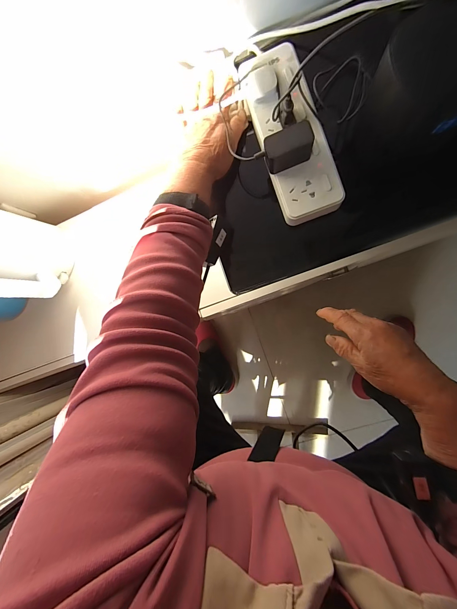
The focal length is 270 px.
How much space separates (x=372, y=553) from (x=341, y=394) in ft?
2.009

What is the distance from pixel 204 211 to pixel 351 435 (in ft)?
2.559

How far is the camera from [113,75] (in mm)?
544

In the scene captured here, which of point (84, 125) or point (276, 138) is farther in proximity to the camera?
point (84, 125)

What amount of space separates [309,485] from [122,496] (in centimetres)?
20.6

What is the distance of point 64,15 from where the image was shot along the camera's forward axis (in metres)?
0.466

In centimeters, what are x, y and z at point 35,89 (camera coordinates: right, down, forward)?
(-34.6, -38.5, 48.4)

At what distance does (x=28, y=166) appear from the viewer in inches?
20.89

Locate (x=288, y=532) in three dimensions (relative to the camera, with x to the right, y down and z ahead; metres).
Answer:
(0.047, 0.179, 0.212)

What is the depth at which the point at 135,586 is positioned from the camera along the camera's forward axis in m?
0.134

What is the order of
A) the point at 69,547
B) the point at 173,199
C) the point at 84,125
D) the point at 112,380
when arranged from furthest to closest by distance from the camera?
the point at 84,125
the point at 173,199
the point at 112,380
the point at 69,547

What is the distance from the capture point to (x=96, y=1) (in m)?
0.467

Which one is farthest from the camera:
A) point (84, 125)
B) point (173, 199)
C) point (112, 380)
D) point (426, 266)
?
point (426, 266)

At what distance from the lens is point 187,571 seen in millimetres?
154

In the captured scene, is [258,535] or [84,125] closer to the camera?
[258,535]

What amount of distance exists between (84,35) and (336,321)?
66.2cm

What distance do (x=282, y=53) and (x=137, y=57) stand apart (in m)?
0.353

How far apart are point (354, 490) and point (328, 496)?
0.038 meters

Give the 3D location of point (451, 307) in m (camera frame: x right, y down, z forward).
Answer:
(0.631, 0.008, 0.764)

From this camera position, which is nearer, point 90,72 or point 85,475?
point 85,475

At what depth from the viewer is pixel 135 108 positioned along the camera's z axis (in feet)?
1.959

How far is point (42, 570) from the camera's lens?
0.430 feet

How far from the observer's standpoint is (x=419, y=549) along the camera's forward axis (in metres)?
0.228
